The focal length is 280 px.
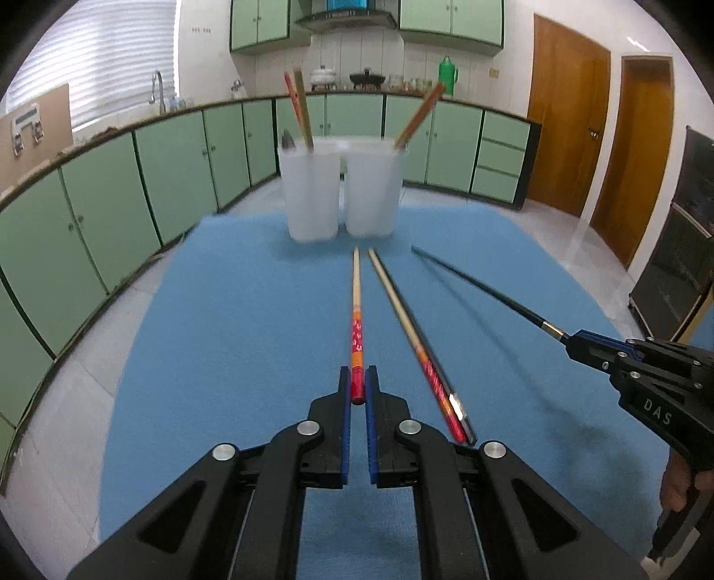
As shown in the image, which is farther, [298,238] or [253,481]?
[298,238]

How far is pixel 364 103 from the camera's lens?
163.4 cm

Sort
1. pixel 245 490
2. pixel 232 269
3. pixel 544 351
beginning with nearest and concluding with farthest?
pixel 245 490 < pixel 544 351 < pixel 232 269

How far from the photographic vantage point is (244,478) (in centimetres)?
6.1

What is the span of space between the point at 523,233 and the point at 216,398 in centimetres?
50.4

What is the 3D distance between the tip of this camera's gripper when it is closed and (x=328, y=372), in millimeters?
78

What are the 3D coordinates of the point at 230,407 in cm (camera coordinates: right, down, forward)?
(-9.3, 7.6, 17.6)

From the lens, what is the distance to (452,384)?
19.7 cm

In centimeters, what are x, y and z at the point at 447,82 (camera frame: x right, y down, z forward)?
(63.7, -155.8, 137.6)

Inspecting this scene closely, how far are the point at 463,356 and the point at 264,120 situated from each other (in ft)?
7.529

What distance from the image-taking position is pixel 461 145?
1654 mm

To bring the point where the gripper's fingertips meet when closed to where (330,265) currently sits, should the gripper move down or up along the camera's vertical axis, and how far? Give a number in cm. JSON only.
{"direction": "up", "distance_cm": 7.7}

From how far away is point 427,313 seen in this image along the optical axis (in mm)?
254

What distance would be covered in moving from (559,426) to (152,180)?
5.390 ft

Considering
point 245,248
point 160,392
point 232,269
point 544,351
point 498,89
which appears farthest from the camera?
point 498,89

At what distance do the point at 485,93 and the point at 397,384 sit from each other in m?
2.646

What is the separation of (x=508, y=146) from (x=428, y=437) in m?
2.172

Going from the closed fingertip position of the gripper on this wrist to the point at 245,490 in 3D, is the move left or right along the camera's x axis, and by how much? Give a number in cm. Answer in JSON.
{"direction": "left", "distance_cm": 3.2}

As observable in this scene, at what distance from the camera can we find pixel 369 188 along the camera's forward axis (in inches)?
11.81

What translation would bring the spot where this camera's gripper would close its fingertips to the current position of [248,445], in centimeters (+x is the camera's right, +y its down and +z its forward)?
(-7.3, 6.0, 2.5)

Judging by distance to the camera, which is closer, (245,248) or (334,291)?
(334,291)

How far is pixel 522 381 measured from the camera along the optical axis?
19.6 cm

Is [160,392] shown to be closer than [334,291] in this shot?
Yes

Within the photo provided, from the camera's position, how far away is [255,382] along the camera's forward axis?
0.633 feet

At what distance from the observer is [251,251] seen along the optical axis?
12.84 inches

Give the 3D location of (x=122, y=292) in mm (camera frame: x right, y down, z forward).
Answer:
(-1188, -56, 1009)

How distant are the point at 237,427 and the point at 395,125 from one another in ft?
6.932
